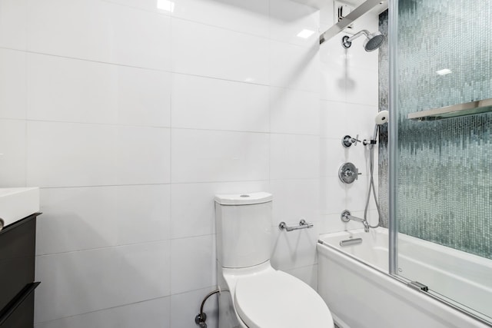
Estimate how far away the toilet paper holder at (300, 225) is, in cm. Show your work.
Edges: (278, 228), (312, 224)
True size: about 22.4 cm
Size in the image = sqrt((312 - 278)^2 + (228 - 224)^2) = 34 px
Focal length: about 230 px
Distance from the camera = focal length * true size / size in the image = 230 * 22.4 / 34 = 151.5 cm
